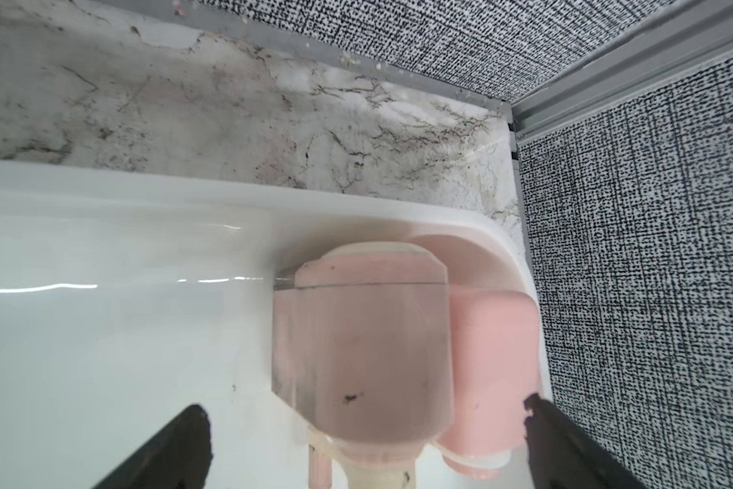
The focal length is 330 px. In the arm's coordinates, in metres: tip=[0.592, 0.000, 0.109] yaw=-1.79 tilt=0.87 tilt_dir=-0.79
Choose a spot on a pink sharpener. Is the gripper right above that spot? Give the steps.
Pink sharpener: pixel (363, 350)
Spot straight below the gripper: (362, 422)
Gap right in the image ≈ 0.000 m
Gap up in the image ≈ 0.019 m
Image right, in the arm's axes = (cos(yaw), sin(yaw)) = (cos(-1.79), sin(-1.79)) = (-0.217, -0.976)
Image up, in the arm's axes = (-sin(yaw), cos(yaw)) = (0.976, -0.217)
Move = gap right × image right + gap up × image up = 0.000 × (-0.217, -0.976) + 0.019 × (0.976, -0.217) = (0.019, -0.004) m
Target = tip + move = (0.592, 0.000) + (0.019, -0.004) = (0.611, -0.004) m
Length of the move = √(0.019² + (-0.004)²) = 0.019 m
Lined up (within 0.02 m)? 0.019 < 0.02, so yes
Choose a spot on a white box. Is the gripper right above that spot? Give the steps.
White box: pixel (65, 183)
Spot straight below the gripper: (362, 422)
Gap right in the image ≈ -0.079 m
Gap up in the image ≈ 0.057 m
Image right, in the arm's axes = (cos(yaw), sin(yaw)) = (cos(-1.79), sin(-1.79)) = (-0.217, -0.976)
Image up, in the arm's axes = (-sin(yaw), cos(yaw)) = (0.976, -0.217)
Move = gap right × image right + gap up × image up = -0.079 × (-0.217, -0.976) + 0.057 × (0.976, -0.217) = (0.073, 0.065) m
Target = tip + move = (0.592, 0.000) + (0.073, 0.065) = (0.665, 0.065) m
Length of the move = √(0.073² + 0.065²) = 0.098 m
Lined up (within 0.02 m)? 0.098 ≥ 0.02, so no
